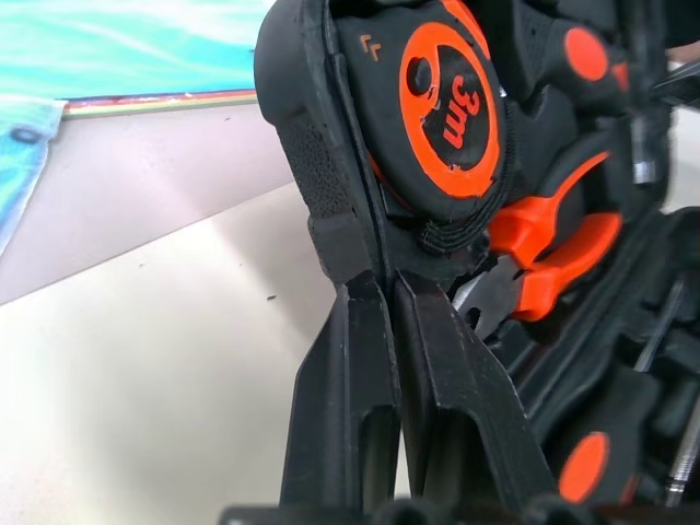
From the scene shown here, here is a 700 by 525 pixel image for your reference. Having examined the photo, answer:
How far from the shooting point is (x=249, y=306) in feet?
0.590

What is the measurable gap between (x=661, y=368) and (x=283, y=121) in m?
0.164

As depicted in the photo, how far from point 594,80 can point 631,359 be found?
0.365ft

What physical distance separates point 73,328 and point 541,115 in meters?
0.189

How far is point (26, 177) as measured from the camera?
0.215 meters

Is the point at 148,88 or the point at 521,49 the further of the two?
the point at 148,88

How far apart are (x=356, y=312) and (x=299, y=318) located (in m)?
0.105

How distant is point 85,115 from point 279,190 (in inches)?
5.29

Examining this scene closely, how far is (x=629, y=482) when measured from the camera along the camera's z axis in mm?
133

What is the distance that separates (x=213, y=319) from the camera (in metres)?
0.173

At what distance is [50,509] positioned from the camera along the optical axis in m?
0.122

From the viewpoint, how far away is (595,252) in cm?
17.0

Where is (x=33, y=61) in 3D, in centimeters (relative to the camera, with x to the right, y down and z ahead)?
(-20.6, -13.3, 28.0)

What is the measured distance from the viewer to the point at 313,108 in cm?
8.8

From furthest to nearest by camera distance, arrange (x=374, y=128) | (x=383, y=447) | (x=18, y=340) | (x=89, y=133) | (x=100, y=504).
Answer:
(x=89, y=133) > (x=18, y=340) > (x=100, y=504) > (x=374, y=128) > (x=383, y=447)

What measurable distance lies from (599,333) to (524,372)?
0.156ft

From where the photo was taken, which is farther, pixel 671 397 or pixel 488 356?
pixel 671 397

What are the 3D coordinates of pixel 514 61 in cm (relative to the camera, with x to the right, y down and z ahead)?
(5.5, -6.7, 14.2)

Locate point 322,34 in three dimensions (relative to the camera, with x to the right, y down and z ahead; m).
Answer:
(-0.006, -0.048, 0.089)

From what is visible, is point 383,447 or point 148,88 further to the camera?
point 148,88

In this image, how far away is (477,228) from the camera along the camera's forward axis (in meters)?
0.128

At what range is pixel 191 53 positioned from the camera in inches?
12.71

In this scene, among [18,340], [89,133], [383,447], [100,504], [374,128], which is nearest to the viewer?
[383,447]
